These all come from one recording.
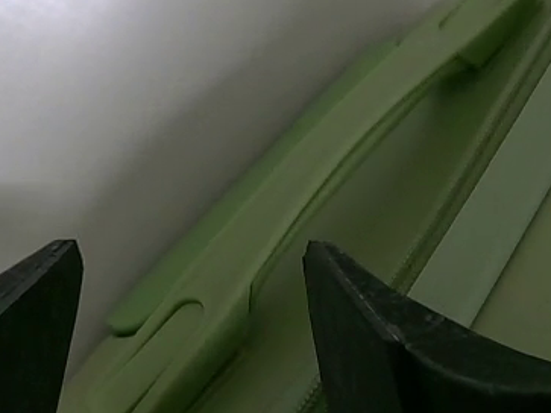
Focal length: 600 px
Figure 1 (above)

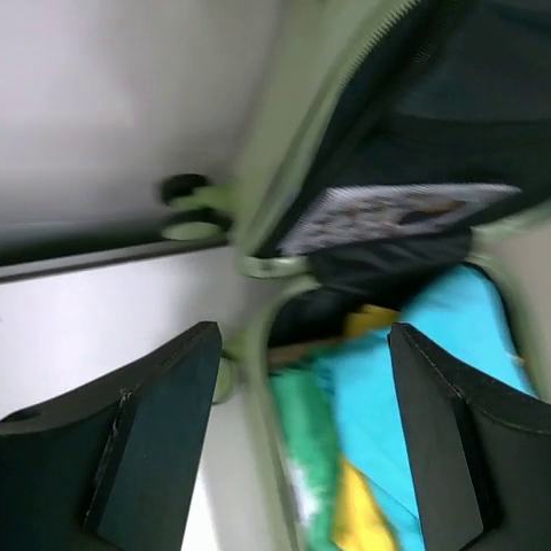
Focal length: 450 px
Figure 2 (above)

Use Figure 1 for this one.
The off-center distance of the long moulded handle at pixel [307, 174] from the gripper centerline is 3.8 centimeters to the right.
